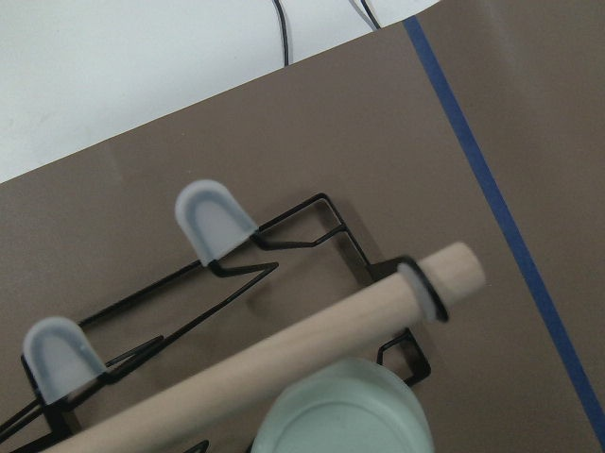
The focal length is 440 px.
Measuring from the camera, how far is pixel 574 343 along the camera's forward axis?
0.911ft

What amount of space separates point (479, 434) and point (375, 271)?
12.1 centimetres

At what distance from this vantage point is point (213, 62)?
427 mm

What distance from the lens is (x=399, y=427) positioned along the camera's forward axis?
0.438 feet

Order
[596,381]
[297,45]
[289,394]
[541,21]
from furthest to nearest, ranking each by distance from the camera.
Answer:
[297,45], [541,21], [596,381], [289,394]

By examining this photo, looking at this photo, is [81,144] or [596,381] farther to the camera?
[81,144]

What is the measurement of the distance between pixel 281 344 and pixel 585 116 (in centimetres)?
28.5

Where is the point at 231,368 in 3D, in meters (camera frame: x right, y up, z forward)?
(-0.019, -0.037, 0.116)

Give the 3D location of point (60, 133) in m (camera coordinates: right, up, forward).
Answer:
(-0.237, 0.093, 0.430)

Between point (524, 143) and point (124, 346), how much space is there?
0.303m

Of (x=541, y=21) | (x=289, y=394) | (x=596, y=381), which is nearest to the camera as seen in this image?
(x=289, y=394)

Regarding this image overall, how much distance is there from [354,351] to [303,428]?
0.037 meters

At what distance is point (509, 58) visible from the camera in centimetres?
30.2

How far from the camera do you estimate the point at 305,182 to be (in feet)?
0.994

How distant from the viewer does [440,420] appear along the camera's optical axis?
27.8cm

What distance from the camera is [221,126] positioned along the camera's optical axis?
312 millimetres

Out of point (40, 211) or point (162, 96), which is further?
point (162, 96)

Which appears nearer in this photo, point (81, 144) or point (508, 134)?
point (508, 134)

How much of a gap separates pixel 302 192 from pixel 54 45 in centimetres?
33.0

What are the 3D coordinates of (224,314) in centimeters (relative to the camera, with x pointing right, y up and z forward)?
(-5.2, -5.8, 29.5)

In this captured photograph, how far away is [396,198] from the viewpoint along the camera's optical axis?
0.297 metres

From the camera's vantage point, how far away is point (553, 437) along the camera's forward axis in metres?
0.272

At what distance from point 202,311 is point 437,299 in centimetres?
21.6
